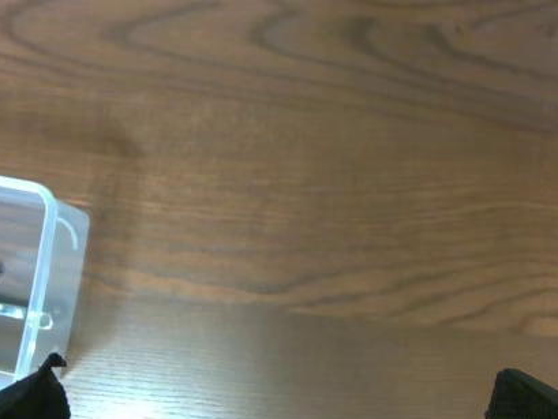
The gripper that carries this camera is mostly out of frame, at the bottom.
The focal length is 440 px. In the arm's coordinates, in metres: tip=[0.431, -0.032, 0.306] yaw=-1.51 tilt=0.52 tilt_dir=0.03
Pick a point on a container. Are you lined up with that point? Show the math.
Container: pixel (19, 234)
Where the gripper would land: (268, 311)
Gap right in the image ≈ -0.234 m
Gap up in the image ≈ 0.069 m
Image right, in the arm's axes = (cos(yaw), sin(yaw)) = (cos(-1.51), sin(-1.51)) = (0.061, -0.998)
Image up, in the arm's axes = (-sin(yaw), cos(yaw)) = (0.998, 0.061)
Move = gap right × image right + gap up × image up = -0.234 × (0.061, -0.998) + 0.069 × (0.998, 0.061) = (0.055, 0.238) m
Target = tip + move = (0.431, -0.032) + (0.055, 0.238) = (0.486, 0.206) m
Distance to move = √(0.055² + 0.238²) = 0.244 m
Lined up (within 0.02 m)? 0.244 ≥ 0.02, so no
